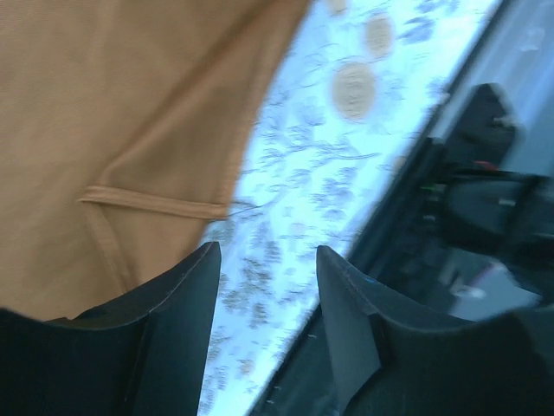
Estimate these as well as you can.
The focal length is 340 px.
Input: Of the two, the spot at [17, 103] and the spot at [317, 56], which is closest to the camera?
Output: The spot at [17, 103]
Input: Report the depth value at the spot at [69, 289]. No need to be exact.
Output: Approximately 17 centimetres
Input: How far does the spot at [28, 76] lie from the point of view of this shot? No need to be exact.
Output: Approximately 15 centimetres
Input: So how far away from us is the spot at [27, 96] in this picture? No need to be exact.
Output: Approximately 15 centimetres
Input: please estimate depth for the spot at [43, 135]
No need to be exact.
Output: Approximately 15 centimetres
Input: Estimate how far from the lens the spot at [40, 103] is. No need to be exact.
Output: Approximately 15 centimetres
